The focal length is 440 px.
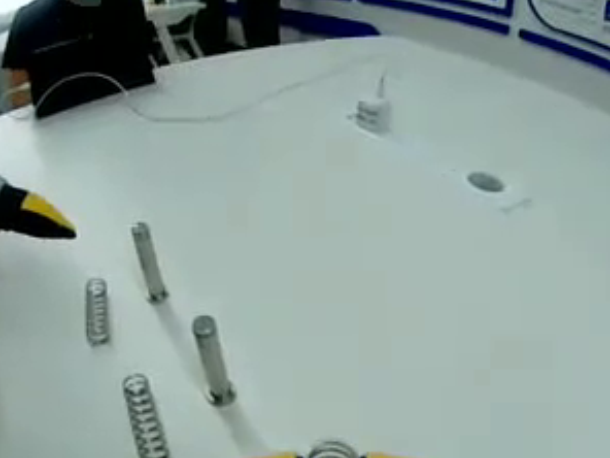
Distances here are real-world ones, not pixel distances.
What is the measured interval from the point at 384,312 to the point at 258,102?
0.436 m

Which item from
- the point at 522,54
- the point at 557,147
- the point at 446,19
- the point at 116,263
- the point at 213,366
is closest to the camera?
the point at 213,366

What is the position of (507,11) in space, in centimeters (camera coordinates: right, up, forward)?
(103.9, 116.1, 189.9)

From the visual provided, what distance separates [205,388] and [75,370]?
8.7 cm

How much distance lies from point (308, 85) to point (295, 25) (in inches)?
125.95

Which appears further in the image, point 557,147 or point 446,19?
point 446,19

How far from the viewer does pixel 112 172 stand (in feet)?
1.462

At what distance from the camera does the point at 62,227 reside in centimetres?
27.6

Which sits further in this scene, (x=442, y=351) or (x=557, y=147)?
(x=557, y=147)

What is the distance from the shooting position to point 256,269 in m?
0.315

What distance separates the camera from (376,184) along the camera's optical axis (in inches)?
16.59

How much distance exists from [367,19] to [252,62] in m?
2.323

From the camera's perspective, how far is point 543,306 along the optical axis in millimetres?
282

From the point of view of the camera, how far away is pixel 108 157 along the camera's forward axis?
0.476 meters

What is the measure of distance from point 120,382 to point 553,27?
227.6 cm

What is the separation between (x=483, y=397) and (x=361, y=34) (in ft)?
10.131

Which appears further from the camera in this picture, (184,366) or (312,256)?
(312,256)

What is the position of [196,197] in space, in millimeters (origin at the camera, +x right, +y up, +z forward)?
(-101, 30, 399)

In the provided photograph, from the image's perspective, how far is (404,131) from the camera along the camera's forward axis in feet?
1.778

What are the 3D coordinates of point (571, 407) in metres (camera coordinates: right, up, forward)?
(0.159, -0.106, 0.209)

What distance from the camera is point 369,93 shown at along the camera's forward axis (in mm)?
669

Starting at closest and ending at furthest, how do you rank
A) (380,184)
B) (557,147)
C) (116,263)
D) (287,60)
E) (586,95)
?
(116,263) → (380,184) → (557,147) → (287,60) → (586,95)

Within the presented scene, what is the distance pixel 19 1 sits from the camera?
128.33 inches
